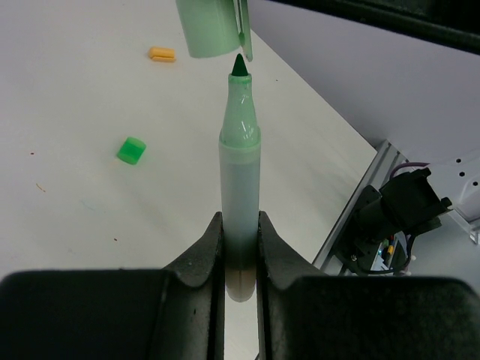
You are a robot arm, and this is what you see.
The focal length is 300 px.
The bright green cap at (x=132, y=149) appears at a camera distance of fifteen inches.
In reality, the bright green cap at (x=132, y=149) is one inch wide.
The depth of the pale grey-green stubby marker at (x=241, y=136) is four inches.
